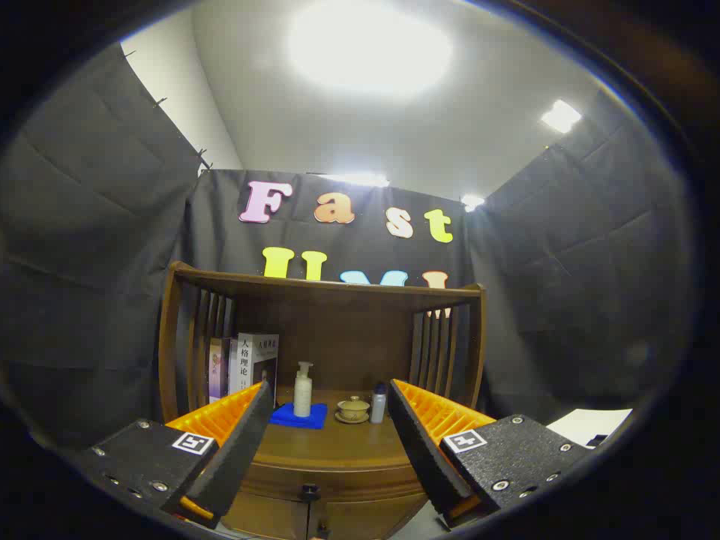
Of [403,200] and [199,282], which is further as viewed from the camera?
[403,200]

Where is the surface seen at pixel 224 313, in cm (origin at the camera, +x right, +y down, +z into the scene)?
(-34.7, 12.7, 55.6)

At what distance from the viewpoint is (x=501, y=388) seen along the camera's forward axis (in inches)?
36.29

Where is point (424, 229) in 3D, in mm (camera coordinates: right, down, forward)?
(386, -274, 1418)

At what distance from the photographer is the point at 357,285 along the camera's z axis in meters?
0.370

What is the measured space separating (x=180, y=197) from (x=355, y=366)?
1.242m

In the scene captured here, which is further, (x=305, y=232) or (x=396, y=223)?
(x=396, y=223)

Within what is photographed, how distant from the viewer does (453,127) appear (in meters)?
1.938

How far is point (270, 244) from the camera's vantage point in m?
1.147

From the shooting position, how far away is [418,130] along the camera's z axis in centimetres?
205.8

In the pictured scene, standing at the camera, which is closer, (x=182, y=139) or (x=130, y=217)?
(x=130, y=217)

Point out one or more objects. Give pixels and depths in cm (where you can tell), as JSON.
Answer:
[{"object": "white pump bottle", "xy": [303, 390], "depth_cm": 52.5}, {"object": "dark cap", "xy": [380, 389], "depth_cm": 54.5}, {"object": "dark wooden cabinet", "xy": [322, 480]}, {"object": "countertop", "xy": [328, 446], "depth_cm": 38.2}, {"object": "white sheet", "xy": [590, 424]}]

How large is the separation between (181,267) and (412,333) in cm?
63.4

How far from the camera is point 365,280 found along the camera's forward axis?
118.9 centimetres

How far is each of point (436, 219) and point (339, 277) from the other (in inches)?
31.10

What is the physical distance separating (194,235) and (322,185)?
0.799 meters

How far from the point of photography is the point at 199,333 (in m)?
0.413

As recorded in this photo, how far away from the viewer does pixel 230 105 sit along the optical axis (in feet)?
5.376
